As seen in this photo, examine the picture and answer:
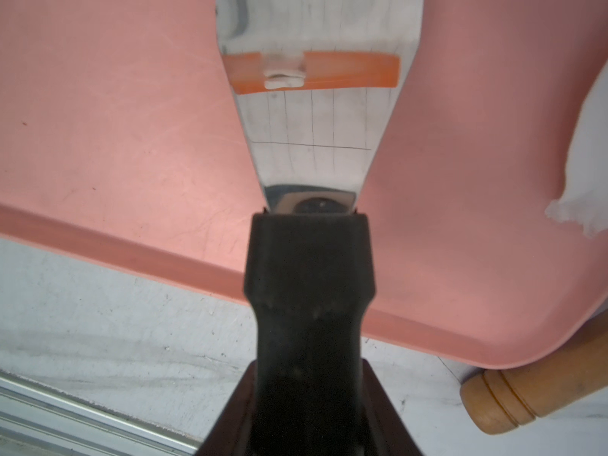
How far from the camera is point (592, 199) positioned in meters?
0.113

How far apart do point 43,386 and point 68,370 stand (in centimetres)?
2.7

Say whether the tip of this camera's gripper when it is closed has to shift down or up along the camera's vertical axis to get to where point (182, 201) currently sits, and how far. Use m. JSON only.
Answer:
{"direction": "up", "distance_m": 0.062}

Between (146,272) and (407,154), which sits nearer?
(407,154)

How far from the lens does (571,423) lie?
0.598 ft

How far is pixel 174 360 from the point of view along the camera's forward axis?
0.169 metres

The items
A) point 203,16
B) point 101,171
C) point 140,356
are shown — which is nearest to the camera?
point 203,16

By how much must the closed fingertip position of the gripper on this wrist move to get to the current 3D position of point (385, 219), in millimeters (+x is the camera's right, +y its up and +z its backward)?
(38, 55, -31)

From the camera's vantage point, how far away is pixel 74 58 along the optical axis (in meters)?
0.103

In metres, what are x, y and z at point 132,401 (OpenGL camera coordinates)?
(-0.123, -0.116, -0.185)

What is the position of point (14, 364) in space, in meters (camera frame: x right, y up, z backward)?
(-0.191, -0.084, -0.173)

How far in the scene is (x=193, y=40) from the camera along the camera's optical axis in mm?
100

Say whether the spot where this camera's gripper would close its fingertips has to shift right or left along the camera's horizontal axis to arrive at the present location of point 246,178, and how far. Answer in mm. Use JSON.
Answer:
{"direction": "left", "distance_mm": 29}

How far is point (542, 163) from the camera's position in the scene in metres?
0.112

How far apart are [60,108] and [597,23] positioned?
0.216 m

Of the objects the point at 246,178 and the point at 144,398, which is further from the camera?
the point at 144,398

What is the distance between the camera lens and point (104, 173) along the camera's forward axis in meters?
0.120

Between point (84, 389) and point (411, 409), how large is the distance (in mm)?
232

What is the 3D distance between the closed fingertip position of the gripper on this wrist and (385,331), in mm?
70

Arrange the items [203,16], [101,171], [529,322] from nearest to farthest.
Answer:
[203,16], [101,171], [529,322]

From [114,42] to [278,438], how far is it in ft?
0.453

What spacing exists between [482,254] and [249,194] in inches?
4.86

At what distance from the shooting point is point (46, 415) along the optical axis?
193 millimetres

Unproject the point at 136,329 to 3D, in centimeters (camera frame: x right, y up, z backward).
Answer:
(-10.2, -5.8, -15.9)

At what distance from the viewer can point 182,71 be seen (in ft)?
0.340

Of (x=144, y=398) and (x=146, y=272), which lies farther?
(x=144, y=398)

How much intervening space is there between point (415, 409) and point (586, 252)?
14.0cm
